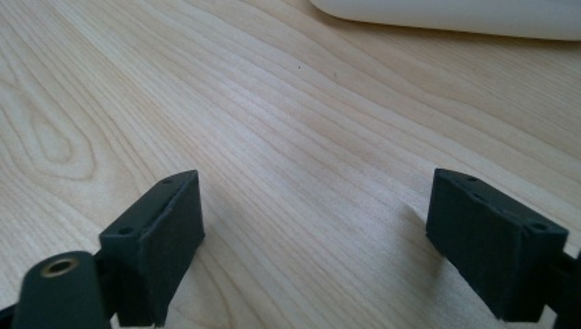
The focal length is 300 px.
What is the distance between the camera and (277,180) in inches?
4.57

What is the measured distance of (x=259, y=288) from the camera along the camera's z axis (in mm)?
97

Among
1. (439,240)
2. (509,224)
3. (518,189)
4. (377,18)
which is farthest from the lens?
(377,18)

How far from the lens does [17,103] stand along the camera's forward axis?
0.440ft

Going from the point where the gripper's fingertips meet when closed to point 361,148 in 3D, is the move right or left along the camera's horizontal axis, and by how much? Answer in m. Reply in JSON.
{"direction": "right", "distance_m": 0.021}

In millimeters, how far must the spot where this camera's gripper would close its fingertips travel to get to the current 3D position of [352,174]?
17

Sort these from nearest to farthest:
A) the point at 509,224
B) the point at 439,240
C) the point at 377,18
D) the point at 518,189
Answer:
the point at 509,224 → the point at 439,240 → the point at 518,189 → the point at 377,18

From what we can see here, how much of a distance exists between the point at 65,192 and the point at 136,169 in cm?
2.7

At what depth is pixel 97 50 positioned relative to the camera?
0.152 m

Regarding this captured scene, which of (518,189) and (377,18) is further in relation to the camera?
(377,18)

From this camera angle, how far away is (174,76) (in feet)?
0.468

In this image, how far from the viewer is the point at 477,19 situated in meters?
0.148

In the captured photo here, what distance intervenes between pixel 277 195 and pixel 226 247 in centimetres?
2.6

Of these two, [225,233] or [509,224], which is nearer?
[509,224]

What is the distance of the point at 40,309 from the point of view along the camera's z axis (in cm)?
4.7

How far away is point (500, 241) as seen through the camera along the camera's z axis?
0.063 meters

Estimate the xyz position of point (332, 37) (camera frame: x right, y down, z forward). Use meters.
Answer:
(0.022, -0.067, 0.157)

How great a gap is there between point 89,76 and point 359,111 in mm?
130

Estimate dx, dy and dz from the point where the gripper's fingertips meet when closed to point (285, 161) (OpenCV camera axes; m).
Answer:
(-0.011, -0.008, 0.008)

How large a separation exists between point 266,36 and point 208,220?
4.00 inches

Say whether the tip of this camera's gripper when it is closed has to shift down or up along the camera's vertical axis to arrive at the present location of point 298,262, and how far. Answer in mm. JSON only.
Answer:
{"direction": "down", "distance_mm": 27}

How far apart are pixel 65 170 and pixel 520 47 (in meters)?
0.221

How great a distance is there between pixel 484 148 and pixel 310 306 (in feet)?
0.313

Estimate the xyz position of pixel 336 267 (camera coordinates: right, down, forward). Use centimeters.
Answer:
(1.6, 3.5, 10.0)

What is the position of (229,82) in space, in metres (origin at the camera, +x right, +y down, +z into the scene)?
(-0.029, -0.038, 0.141)

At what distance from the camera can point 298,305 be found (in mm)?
95

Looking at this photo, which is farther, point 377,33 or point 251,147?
point 377,33
